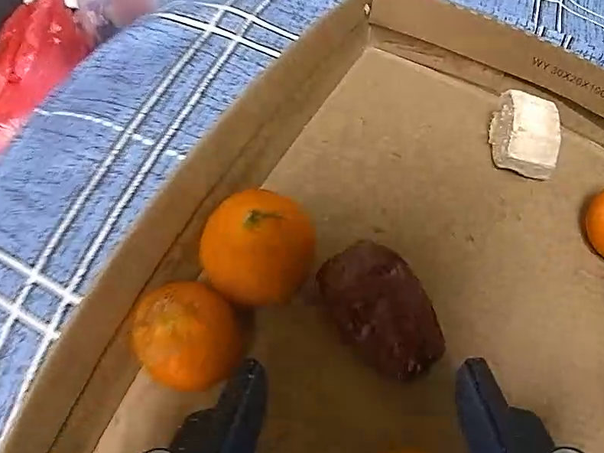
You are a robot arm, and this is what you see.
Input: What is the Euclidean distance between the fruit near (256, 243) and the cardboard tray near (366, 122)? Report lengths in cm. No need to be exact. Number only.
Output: 9
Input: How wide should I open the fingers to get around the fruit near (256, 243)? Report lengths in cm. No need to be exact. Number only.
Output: 3
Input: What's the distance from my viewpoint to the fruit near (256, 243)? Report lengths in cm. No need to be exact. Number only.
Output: 13
